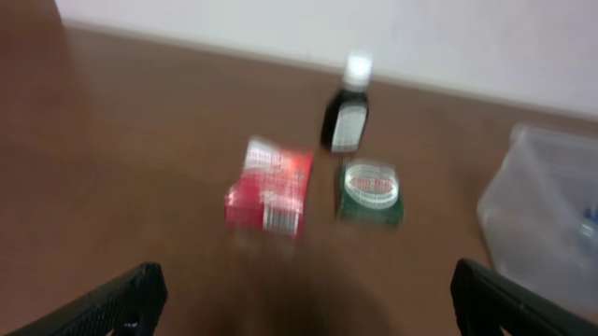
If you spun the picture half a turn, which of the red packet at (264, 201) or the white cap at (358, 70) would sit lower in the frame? the white cap
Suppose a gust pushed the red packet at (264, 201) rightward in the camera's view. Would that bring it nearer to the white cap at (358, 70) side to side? yes
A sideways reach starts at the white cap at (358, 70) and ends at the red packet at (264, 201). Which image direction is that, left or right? left
